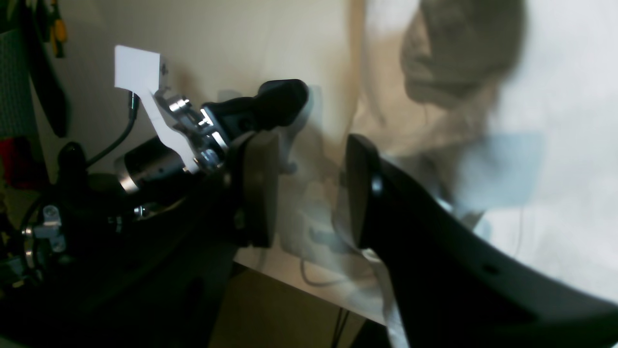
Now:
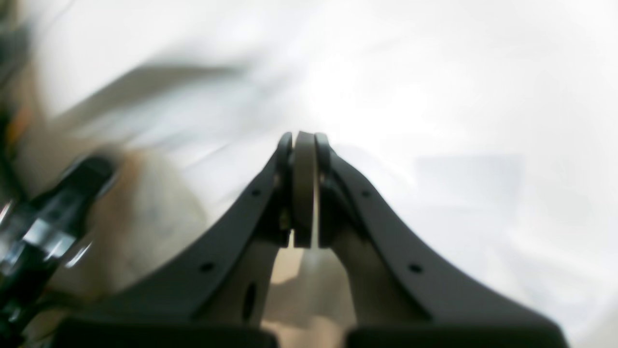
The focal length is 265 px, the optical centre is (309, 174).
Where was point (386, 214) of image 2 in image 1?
on the gripper
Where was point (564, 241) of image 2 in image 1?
out of view
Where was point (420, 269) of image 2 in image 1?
on the gripper
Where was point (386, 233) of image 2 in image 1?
on the gripper
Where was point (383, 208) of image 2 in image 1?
on the gripper
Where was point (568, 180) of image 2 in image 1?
out of view
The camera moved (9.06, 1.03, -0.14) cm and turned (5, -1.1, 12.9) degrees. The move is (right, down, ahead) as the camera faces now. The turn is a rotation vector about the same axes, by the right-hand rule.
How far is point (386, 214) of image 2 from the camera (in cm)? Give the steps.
Same point in image 1: it moves with the camera, so can't triangulate
Estimated depth ≈ 7.5 cm
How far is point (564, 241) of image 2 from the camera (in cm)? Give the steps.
Same point in image 1: out of view, so can't triangulate
Estimated depth ≈ 14.9 cm
